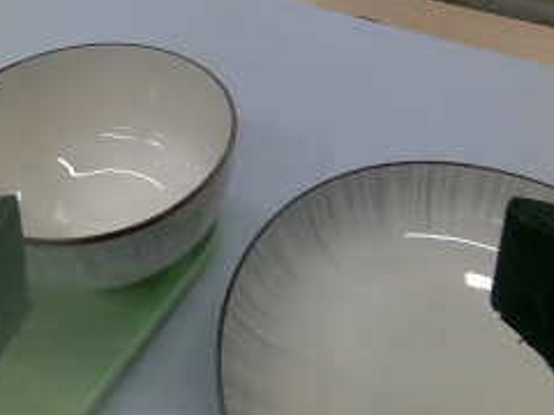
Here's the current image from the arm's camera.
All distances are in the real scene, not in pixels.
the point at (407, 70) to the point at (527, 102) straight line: 0.074 meters
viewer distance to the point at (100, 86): 0.226 meters
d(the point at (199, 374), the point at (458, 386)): 0.095 meters
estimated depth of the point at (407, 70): 0.341 meters
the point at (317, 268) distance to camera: 0.214 meters
